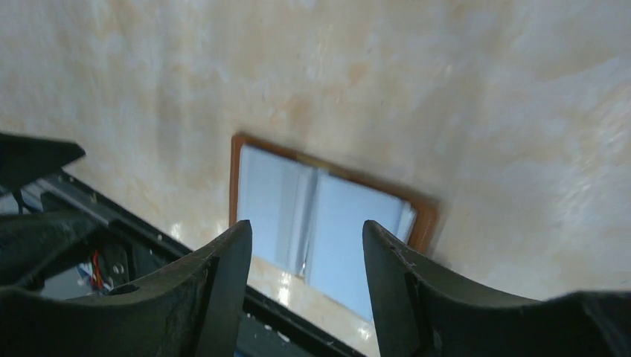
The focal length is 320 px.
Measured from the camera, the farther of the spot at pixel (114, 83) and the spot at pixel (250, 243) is the spot at pixel (114, 83).
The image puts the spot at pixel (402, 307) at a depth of 8.6 centimeters.
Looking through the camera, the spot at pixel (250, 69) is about 22.8 centimeters away.
